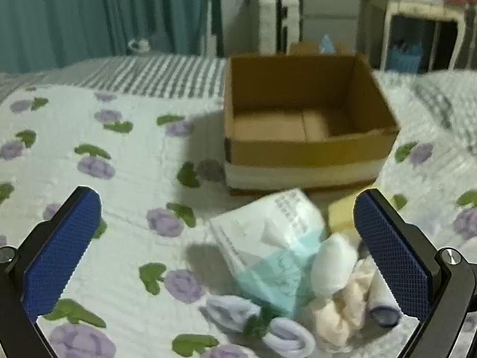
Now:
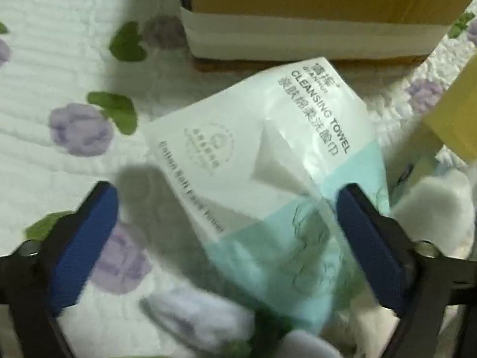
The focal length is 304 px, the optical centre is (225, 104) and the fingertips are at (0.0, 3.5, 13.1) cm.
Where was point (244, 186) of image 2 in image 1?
[256, 244]
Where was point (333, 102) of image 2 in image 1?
[299, 210]
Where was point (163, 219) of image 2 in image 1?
[212, 269]
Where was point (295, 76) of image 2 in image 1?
[281, 197]
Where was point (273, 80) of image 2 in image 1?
[271, 199]
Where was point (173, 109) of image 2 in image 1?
[216, 215]
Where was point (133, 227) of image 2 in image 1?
[195, 273]
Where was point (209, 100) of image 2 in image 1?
[236, 210]
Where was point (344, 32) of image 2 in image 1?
[314, 172]
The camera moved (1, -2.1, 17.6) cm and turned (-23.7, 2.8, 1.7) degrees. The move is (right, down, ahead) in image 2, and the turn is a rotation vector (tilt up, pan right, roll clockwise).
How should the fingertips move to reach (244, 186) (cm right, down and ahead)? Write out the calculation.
Same point in image 1: (256, 244)
Lens distortion: too large to triangulate
Estimated depth ≈ 12.6 cm
Right of the camera = (x - centre x) * depth / focal length = (244 - 225) * 12.6 / 304 = 0.8 cm
Down from the camera = (y - centre y) * depth / focal length = (186 - 104) * 12.6 / 304 = 3.4 cm
From the fingertips = (right, down, depth) - fingertips = (0.8, 3.4, 12.6) - (0.0, 3.5, 13.1) = (0.8, -0.1, -0.5) cm
Would closing now pinch that exact spot? yes
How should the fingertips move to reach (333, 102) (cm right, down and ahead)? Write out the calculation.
Same point in image 1: (299, 210)
Lens distortion: too large to triangulate
Estimated depth ≈ 14.4 cm
Right of the camera ≈ 5.3 cm
Down from the camera ≈ -0.1 cm
From the fingertips = (right, down, depth) - fingertips = (5.3, -0.1, 14.4) - (0.0, 3.5, 13.1) = (5.3, -3.6, 1.3) cm
Would closing now pinch that exact spot? no
